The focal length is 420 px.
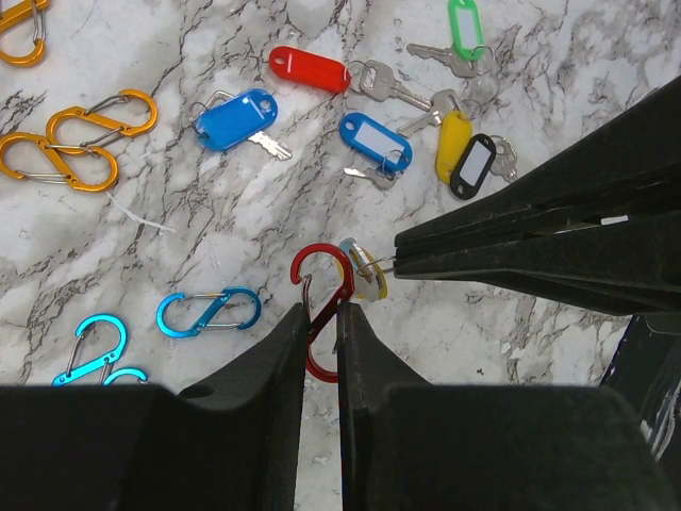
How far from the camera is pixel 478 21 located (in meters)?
0.287

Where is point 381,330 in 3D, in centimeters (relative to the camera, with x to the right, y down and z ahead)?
(2.2, 4.1, 24.7)

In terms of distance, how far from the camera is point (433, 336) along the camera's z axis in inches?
10.16

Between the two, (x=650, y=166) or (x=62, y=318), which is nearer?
(x=650, y=166)

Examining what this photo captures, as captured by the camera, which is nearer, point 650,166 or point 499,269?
point 650,166

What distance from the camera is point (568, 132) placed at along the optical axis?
30.9cm

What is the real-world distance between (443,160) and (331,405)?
16.6cm

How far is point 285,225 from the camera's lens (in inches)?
9.18

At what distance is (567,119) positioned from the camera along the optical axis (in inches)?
12.19

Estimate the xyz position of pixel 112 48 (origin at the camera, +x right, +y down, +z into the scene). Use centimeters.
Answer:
(-11.9, -10.9, 21.1)

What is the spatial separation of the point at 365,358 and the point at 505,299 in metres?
0.212

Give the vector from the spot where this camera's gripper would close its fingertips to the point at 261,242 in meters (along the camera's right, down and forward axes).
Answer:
(-0.038, -0.029, 0.079)

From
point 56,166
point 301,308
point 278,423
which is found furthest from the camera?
point 56,166

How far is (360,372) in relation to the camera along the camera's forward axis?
8.4 cm

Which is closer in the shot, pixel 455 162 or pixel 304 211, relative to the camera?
pixel 304 211

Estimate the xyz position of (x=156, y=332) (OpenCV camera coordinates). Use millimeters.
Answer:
(-94, 36, 208)

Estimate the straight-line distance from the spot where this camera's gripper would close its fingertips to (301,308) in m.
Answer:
0.015

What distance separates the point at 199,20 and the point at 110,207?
0.372 ft

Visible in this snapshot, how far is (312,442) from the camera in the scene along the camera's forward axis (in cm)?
22.9

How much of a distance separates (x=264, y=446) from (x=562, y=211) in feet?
0.279

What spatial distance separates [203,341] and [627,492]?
0.209 meters

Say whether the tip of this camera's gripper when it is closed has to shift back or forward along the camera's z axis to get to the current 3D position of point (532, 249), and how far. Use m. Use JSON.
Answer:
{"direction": "back", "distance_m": 0.046}

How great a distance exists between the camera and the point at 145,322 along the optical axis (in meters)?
0.206

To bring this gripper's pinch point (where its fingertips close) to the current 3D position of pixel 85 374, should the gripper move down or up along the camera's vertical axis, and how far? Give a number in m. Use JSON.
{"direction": "down", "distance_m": 0.034}

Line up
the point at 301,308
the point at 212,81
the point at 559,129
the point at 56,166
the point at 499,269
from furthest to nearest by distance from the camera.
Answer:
the point at 559,129, the point at 212,81, the point at 56,166, the point at 301,308, the point at 499,269

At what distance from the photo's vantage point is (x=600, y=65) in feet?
1.069

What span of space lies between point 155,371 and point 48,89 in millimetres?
147
